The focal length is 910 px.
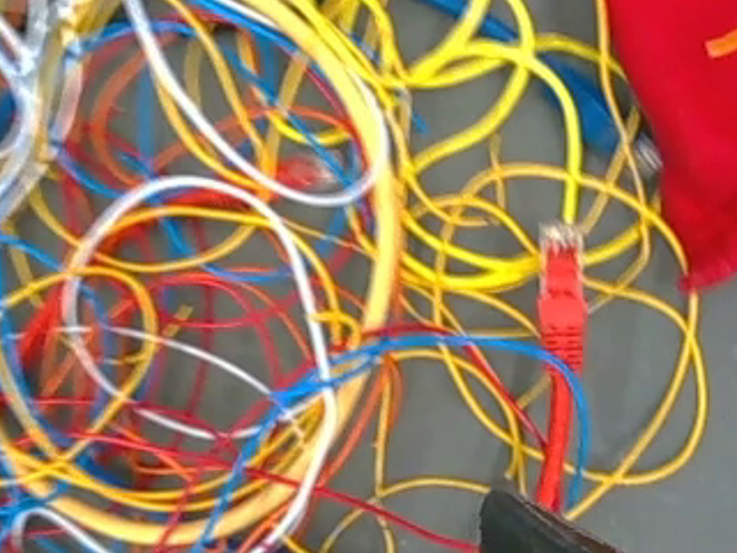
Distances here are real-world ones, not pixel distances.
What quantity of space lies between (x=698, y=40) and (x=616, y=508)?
138 millimetres

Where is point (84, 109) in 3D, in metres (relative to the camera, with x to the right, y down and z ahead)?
(-0.098, -0.057, 0.308)

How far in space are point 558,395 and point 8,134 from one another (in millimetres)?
200

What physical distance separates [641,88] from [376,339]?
10.5 cm

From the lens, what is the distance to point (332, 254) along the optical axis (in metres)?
0.301

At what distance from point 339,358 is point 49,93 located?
0.135m

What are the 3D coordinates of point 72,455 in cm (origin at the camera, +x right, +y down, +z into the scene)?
(-9.7, 5.8, 28.3)

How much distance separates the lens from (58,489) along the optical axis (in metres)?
0.278

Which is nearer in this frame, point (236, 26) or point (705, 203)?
point (705, 203)

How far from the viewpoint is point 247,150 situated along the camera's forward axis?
0.307 m

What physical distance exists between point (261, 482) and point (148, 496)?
3.7cm

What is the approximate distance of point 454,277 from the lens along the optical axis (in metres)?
0.299

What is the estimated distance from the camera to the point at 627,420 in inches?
11.48

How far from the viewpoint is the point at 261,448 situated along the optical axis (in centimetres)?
28.7

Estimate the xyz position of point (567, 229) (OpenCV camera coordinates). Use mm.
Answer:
(61, -14, 300)

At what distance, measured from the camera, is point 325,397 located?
11.05 inches

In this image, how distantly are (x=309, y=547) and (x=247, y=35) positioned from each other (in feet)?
0.561

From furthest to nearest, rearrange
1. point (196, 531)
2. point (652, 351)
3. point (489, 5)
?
point (489, 5), point (652, 351), point (196, 531)

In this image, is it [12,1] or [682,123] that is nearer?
[682,123]

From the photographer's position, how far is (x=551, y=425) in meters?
0.278

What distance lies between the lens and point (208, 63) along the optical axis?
31.2cm

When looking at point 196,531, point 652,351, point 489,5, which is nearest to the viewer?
point 196,531

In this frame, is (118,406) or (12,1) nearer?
(118,406)
